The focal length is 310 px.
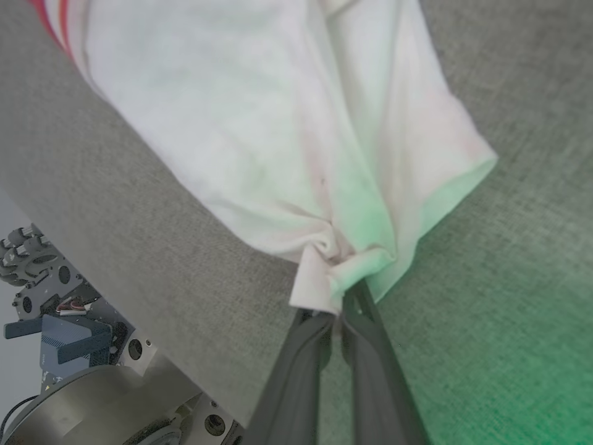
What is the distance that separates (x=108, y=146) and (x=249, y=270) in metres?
0.077

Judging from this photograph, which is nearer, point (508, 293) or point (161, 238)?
point (508, 293)

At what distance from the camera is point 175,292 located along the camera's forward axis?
128mm

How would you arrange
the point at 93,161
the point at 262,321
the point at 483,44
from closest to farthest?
the point at 483,44, the point at 262,321, the point at 93,161

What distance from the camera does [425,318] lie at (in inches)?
3.43

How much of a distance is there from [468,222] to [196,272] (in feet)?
0.317

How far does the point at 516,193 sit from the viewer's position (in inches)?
2.90

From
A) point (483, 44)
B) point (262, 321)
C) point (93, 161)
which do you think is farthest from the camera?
point (93, 161)

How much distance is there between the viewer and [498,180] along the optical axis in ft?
0.246

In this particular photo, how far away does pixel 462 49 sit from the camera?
0.075 meters

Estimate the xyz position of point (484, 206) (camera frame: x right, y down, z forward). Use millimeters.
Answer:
(50, -4, 77)

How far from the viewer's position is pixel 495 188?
7.5 centimetres

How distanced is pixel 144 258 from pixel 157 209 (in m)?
0.023

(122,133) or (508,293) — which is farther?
(122,133)

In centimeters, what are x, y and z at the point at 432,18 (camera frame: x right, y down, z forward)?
(3.6, -5.4, 7.6)

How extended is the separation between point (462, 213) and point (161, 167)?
10.5cm

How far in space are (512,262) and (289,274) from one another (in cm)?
6.7

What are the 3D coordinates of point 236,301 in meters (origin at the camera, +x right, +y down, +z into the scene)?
(-0.022, 0.029, 0.116)

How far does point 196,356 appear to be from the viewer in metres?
0.129

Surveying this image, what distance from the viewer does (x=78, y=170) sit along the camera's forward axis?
14.1 cm

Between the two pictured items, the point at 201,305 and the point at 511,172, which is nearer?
the point at 511,172

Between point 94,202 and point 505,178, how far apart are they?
156mm

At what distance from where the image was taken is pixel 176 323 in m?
0.130
